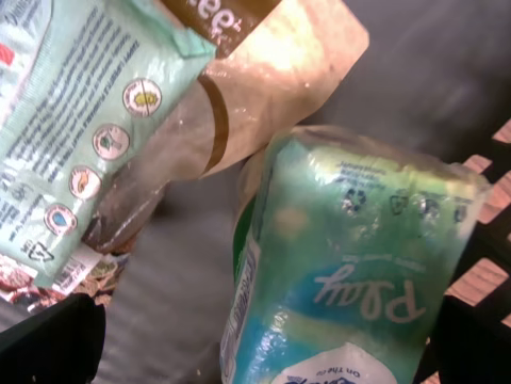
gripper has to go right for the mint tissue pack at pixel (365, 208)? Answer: yes
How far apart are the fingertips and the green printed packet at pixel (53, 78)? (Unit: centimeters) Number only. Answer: 11.9
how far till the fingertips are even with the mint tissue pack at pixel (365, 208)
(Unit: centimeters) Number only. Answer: 0.8
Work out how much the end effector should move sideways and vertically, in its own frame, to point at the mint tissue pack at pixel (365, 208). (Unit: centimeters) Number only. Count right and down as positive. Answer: 2.9, -2.9
